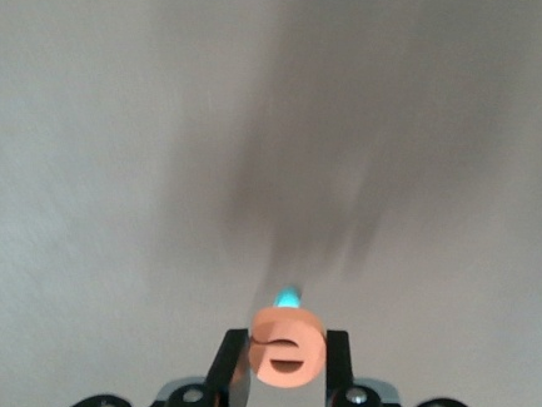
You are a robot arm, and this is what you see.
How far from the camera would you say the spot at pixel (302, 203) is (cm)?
That's 20.3 cm.
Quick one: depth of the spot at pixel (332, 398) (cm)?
Its depth is about 11.9 cm.
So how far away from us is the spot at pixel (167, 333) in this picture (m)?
Estimated at 0.212 m.
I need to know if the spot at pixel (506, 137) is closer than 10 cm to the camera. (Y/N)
N
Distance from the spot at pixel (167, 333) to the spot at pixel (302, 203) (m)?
My estimate is 0.079 m.
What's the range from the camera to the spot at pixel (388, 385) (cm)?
Close to 20.8 cm.
